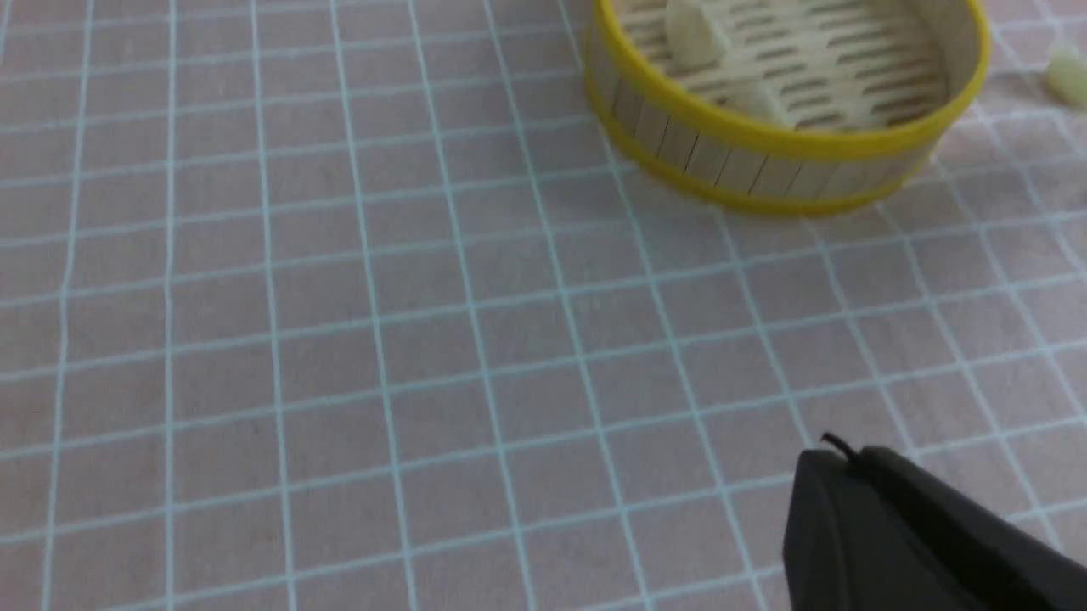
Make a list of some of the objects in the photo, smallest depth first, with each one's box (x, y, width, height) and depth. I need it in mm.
white object: [725, 82, 71, 46], 403 mm
white object: [664, 0, 65, 69], 429 mm
round yellow basket: [586, 0, 403, 214], 436 mm

